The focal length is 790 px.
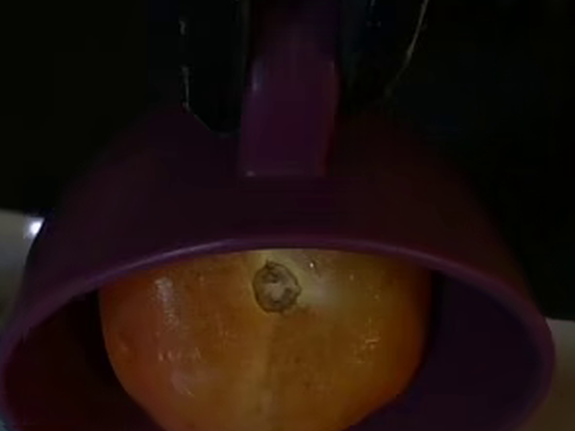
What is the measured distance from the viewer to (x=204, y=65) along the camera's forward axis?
8.0cm

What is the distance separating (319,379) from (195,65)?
0.062 m

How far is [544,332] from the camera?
11.7 cm

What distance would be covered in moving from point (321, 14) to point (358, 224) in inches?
0.88

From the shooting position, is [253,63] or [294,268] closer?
[253,63]

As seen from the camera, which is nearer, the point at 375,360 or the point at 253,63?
the point at 253,63

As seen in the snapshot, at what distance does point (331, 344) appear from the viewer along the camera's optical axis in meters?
0.123

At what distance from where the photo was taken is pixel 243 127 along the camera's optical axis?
0.290 feet

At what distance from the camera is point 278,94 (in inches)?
3.28

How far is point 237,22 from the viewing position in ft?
0.249

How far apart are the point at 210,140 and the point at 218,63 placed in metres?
0.017

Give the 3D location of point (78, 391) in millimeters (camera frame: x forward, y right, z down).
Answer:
(138, -37, 31)

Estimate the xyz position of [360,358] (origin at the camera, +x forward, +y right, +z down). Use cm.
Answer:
(12.6, 1.1, 2.2)

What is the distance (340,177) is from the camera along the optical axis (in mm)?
90

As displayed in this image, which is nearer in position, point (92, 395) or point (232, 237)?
point (232, 237)

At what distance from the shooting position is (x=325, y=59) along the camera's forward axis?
81 millimetres

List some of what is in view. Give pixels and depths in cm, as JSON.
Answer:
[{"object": "orange-yellow round fruit", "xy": [267, 348], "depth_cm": 11.7}]
